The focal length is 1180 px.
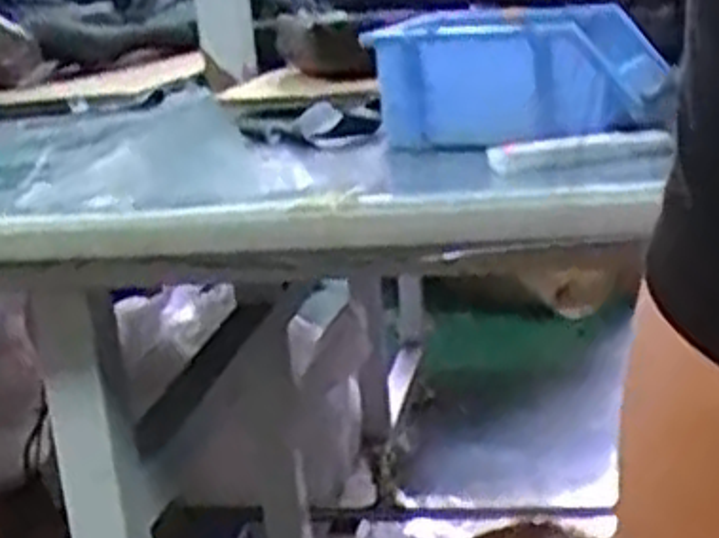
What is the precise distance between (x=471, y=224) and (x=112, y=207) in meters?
0.37

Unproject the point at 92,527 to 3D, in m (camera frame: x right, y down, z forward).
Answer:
(-0.192, 0.186, 0.850)

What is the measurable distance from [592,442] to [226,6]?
136.4cm

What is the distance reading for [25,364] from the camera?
2125mm

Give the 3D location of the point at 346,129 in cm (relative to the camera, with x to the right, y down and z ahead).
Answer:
(-1.0, -10.0, 85.5)

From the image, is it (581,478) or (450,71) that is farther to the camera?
(581,478)

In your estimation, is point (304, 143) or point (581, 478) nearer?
point (304, 143)

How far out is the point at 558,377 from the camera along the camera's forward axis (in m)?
2.69

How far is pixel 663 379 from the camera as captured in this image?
0.805 ft

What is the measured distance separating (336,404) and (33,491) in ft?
1.56

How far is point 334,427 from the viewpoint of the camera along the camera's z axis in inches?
65.64

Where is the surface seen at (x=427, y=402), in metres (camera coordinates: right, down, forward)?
(0.136, 0.265, 2.344)

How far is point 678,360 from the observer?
0.24 metres

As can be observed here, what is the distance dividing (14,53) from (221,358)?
682mm

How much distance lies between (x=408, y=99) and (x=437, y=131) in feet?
0.09

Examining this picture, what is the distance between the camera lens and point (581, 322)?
108.66 inches

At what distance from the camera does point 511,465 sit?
7.127ft

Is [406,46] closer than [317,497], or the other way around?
[406,46]

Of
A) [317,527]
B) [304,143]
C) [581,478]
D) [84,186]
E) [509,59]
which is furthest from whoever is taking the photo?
[581,478]

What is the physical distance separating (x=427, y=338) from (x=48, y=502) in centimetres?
87.4

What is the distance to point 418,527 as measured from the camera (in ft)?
5.36

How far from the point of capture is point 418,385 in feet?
7.58

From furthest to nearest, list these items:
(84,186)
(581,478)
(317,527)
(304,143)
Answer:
(581,478)
(317,527)
(84,186)
(304,143)
